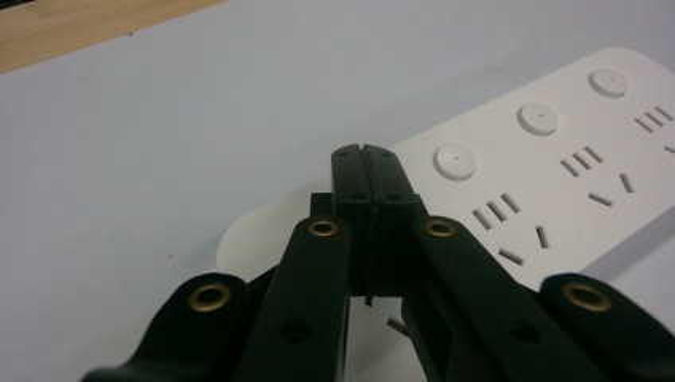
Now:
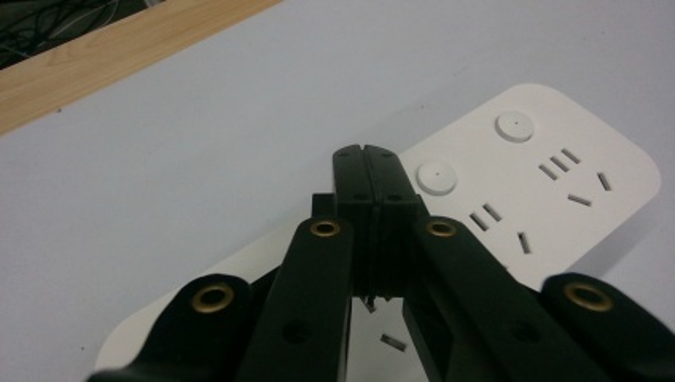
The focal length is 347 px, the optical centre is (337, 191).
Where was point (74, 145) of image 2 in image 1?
[144, 70]
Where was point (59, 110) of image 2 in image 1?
[127, 36]
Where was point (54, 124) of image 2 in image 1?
[123, 49]
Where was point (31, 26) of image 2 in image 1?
out of view
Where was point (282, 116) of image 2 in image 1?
[358, 64]
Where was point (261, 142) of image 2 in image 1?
[339, 85]
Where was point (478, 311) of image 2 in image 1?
on the gripper
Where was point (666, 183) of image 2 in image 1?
out of view
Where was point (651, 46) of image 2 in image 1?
out of view
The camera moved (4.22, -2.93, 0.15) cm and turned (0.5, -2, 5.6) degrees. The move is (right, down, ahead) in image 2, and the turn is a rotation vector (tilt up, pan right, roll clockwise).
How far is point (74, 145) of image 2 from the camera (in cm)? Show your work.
Match in image 1: (144, 70)
Lens distortion: small
With the camera's turn undone = (144, 70) rotated by (-0.5, 2, -5.6) degrees = (150, 94)
Parallax in x = 150 − 74 = 76 px
Pixels from centre = 150 − 337 = -187 px
Depth = (focal length × move right − pixels from centre × move ahead) / parallax = (347 × 4.22 − (-187) × 0.15) / 76 = (1464.34 − (-28.05)) / 76 = 1492.39 / 76 = 19.6 cm
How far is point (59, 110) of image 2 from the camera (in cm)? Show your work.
Match in image 1: (127, 36)
Lens distortion: small
With the camera's turn undone = (127, 36) rotated by (-0.5, 2, -5.6) degrees = (130, 63)
Parallax in x = 130 − 59 = 71 px
Pixels from centre = 130 − 337 = -207 px
Depth = (focal length × move right − pixels from centre × move ahead) / parallax = (347 × 4.22 − (-207) × 0.15) / 71 = (1464.34 − (-31.05)) / 71 = 1495.39 / 71 = 21.1 cm
